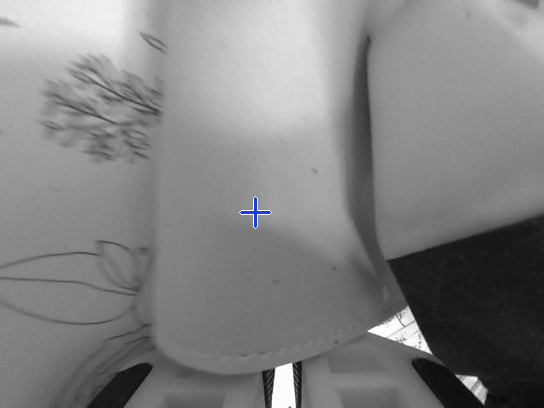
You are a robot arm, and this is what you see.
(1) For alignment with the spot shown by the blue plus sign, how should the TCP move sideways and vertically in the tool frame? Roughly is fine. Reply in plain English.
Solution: About 1 cm left and 4 cm up.
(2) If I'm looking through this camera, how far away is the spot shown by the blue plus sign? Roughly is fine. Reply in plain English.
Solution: It's roughly 7 cm from the lens.
